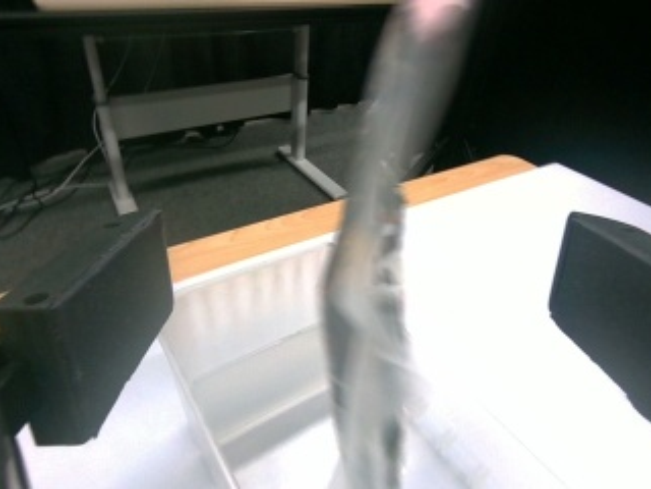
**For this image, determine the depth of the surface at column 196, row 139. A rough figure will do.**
roughly 85 inches

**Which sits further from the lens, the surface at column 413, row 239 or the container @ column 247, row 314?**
the surface at column 413, row 239

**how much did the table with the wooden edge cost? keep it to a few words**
can't tell from the photo

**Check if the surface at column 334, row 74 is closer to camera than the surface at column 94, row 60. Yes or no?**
no

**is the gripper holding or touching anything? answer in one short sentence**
no, its two black jaws are apart and not gripping anything.

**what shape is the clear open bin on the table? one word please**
rectangular

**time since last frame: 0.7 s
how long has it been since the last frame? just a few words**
0.7 s

